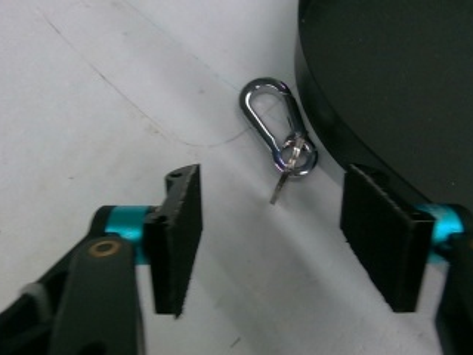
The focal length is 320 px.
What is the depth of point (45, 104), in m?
0.15
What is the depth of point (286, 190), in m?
0.13
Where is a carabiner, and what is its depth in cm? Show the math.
Pixel: (263, 85)
Edge pixels: (255, 79), (304, 176)
Apparent size = √((304 - 255)² + (176 - 79)²) = 109 px
True size ≈ 4.9 cm
Distance from the camera = focal length × true size / apparent size = 320 × 4.9 / 109 = 14.4 cm
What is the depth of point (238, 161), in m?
0.14
